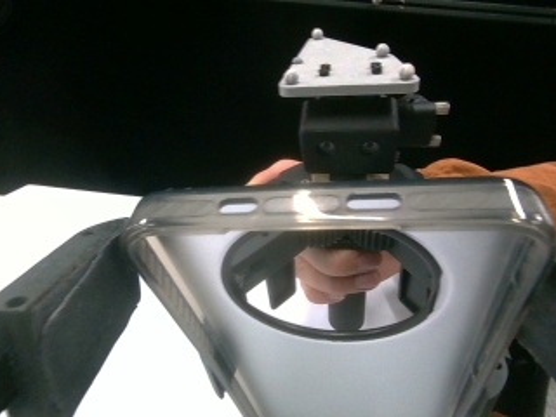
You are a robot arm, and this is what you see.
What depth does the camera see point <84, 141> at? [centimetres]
122.6 cm
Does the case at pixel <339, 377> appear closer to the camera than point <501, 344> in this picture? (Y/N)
N
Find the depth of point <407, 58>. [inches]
36.2 in
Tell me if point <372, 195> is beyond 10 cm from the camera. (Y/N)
N
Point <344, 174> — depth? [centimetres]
18.2 cm
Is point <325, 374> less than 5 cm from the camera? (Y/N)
N
